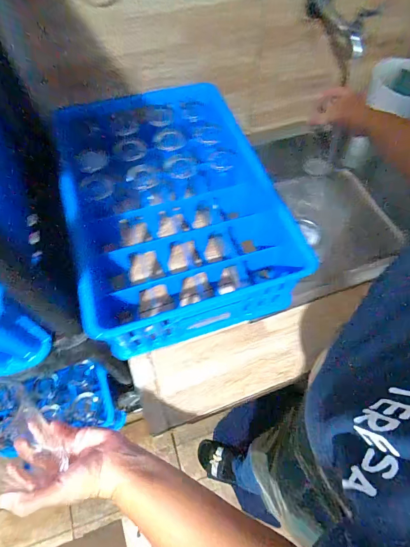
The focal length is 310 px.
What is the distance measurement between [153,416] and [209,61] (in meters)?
0.689

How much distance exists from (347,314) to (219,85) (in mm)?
557

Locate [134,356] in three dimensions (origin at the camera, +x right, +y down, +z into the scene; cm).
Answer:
(-11.8, 13.8, 51.8)

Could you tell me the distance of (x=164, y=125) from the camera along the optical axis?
0.624 metres

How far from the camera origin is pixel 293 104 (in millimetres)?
810

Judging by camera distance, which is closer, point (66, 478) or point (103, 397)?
point (66, 478)

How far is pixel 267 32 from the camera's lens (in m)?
0.627

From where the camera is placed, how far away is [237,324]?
0.554m

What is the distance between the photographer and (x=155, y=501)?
32.4 cm

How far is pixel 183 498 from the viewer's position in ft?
1.095

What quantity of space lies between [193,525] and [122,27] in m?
0.727

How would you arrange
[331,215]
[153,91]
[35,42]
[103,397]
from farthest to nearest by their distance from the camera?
[331,215] > [103,397] > [153,91] > [35,42]

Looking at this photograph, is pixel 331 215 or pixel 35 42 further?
pixel 331 215

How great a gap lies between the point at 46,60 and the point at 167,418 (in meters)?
0.642

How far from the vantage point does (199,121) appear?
0.638 metres

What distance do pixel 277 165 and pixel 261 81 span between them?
0.728ft

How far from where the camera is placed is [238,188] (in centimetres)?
61.1

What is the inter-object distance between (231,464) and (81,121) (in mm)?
1141

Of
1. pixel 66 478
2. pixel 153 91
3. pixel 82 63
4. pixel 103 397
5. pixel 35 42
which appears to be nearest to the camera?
pixel 66 478

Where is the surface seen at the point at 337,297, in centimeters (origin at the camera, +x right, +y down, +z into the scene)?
(25.1, 4.5, 58.8)

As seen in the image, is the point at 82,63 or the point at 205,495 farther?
the point at 82,63

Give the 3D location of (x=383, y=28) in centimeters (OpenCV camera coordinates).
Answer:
(42.5, -58.3, 74.0)

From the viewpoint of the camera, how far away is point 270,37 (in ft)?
2.104
